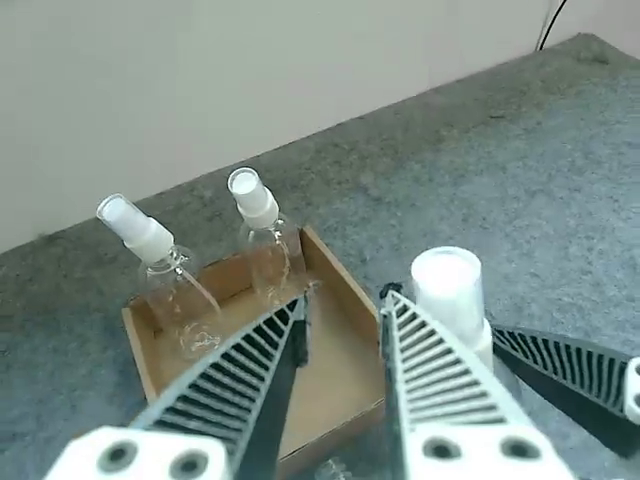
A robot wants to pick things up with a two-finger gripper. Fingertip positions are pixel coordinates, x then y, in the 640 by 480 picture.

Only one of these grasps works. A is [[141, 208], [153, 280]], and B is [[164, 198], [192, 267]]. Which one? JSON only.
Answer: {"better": "A", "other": "slips"}

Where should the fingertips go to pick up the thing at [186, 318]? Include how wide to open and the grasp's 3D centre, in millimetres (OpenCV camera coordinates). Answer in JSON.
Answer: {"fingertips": [[119, 264], [170, 220]], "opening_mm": 39, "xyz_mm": [-101, 1, 264]}

